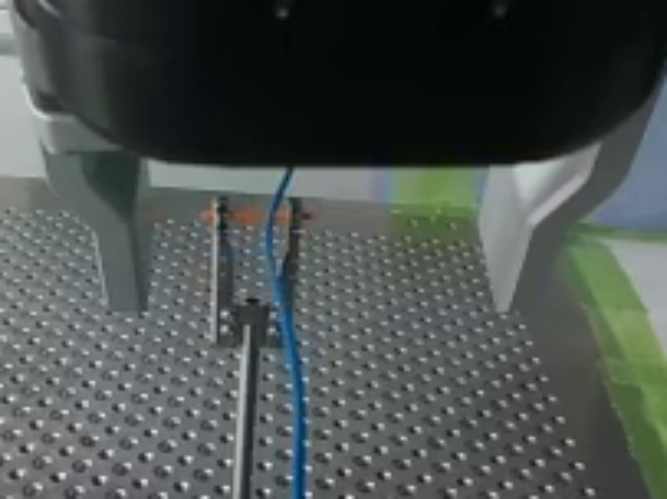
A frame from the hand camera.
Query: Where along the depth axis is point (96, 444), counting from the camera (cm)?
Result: The image puts point (96, 444) at a depth of 50.1 cm.
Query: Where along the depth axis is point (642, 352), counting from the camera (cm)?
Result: The image puts point (642, 352) at a depth of 64.1 cm.
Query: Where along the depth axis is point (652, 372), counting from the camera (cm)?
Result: The image puts point (652, 372) at a depth of 62.3 cm.
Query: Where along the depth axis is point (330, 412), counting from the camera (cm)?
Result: The image puts point (330, 412) at a depth of 54.8 cm.
